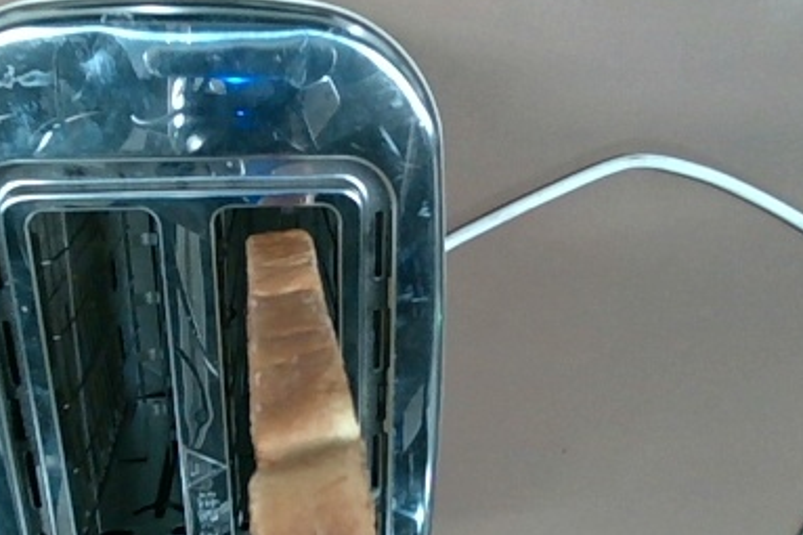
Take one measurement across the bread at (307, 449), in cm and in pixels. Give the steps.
True span ≈ 1.9 cm
Edge pixels: (253, 453), (364, 446)
Span in pixels = √((364 − 253)² + (453 − 446)²) = 111 px
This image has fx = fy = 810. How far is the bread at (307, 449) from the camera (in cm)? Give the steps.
Distance = focal length × true span ÷ span in pixels = 810 × 1.9 ÷ 111 = 13.9 cm
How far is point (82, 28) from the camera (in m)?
0.21
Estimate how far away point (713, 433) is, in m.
0.51
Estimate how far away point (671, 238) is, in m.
0.45
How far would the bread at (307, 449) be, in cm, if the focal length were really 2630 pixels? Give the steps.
Distance = focal length × true span ÷ span in pixels = 2630 × 1.9 ÷ 111 = 45.0 cm
